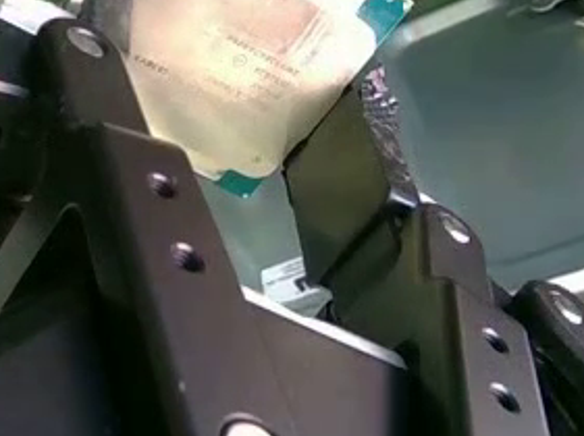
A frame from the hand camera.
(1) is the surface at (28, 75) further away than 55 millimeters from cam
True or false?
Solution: true
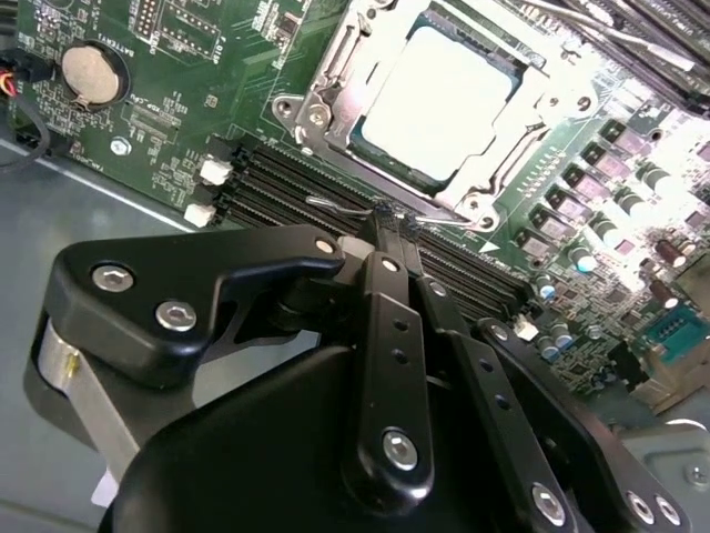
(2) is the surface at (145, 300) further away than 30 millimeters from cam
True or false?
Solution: true
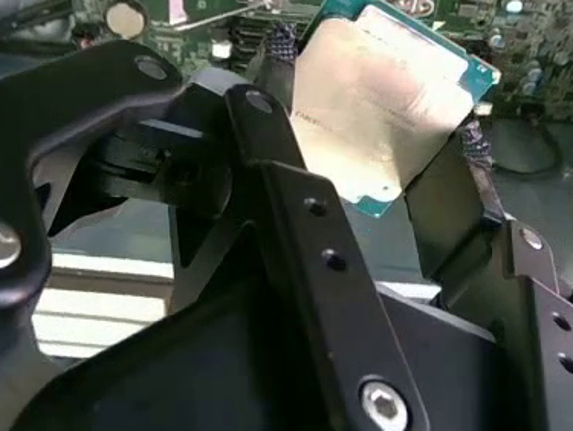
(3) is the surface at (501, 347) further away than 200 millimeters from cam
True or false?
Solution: false
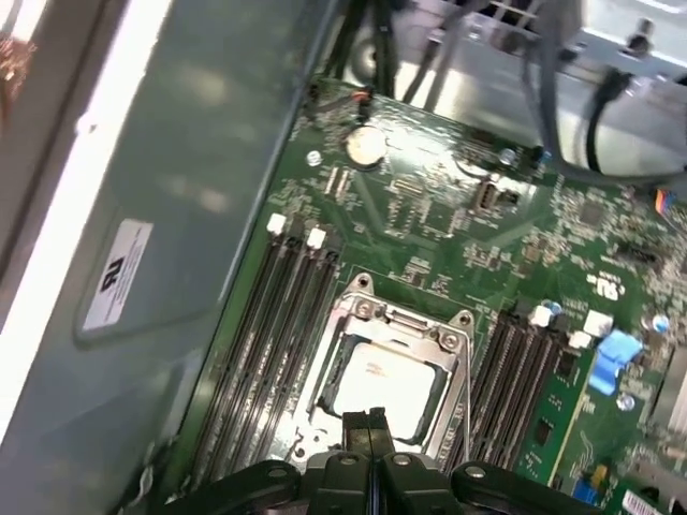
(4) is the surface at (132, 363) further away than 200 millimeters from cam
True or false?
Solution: false
